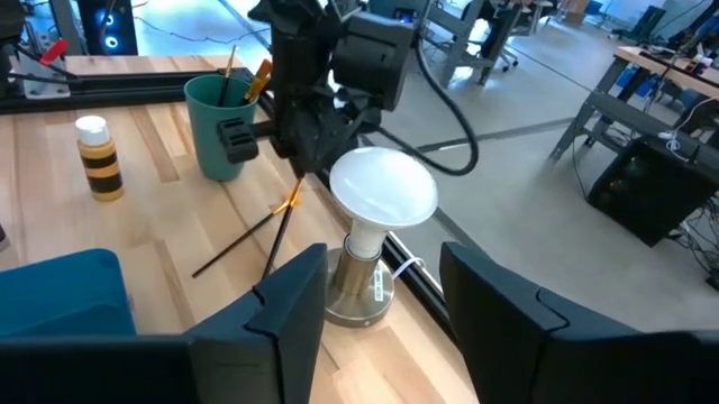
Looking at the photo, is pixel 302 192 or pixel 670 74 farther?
pixel 670 74

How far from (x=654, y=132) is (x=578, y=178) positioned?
535 millimetres

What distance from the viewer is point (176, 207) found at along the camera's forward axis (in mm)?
451

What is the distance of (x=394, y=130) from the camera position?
8.397 feet

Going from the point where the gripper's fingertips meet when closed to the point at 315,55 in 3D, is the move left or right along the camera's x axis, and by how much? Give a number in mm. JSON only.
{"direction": "left", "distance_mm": 49}

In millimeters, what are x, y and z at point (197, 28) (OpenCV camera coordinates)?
(-1332, -1426, 3025)

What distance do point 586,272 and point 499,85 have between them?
242.3cm

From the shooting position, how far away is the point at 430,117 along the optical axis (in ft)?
9.390

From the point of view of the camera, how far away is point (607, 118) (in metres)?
2.644

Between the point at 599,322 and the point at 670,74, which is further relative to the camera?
the point at 670,74

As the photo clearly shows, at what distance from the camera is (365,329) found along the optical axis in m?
0.388

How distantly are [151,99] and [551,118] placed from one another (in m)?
3.544

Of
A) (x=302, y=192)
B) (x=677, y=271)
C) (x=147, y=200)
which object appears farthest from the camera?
(x=677, y=271)

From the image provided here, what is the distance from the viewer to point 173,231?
0.422 metres

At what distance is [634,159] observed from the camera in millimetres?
2114

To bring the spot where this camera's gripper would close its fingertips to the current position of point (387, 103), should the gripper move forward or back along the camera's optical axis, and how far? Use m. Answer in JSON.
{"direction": "forward", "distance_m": 0.232}

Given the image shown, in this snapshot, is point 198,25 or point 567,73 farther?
point 567,73

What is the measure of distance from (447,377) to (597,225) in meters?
2.310

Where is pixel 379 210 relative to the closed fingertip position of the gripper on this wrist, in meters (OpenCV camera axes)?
(0.007, -0.010, 0.175)

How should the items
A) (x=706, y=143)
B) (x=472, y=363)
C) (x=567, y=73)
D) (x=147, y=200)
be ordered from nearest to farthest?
(x=472, y=363), (x=147, y=200), (x=706, y=143), (x=567, y=73)

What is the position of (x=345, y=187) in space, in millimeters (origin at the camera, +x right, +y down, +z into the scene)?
(-9, -9, 295)

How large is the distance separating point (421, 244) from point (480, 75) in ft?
8.390

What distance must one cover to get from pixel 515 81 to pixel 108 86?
4115mm

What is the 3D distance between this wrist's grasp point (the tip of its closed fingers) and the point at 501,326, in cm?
4.2

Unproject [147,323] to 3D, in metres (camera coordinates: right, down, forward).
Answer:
(-0.195, 0.116, 0.338)

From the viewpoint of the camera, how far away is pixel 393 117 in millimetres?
2719

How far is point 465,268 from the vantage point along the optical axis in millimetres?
88
